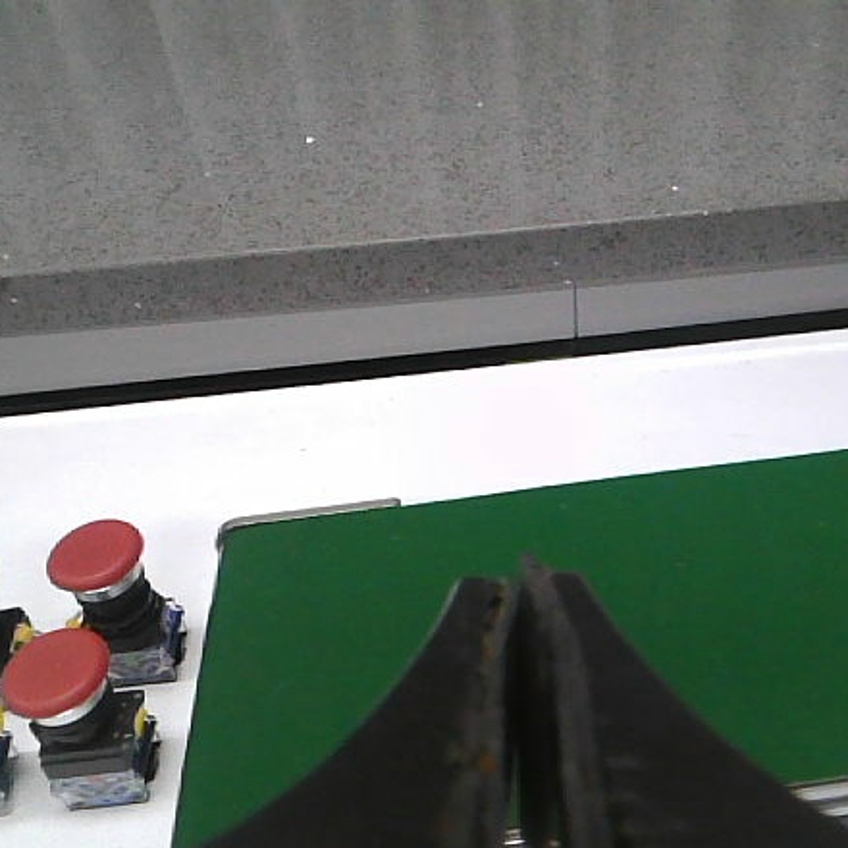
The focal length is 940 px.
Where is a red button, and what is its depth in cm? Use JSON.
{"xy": [97, 554], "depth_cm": 39.2}
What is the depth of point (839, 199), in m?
0.54
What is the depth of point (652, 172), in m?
0.58
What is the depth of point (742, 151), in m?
0.59
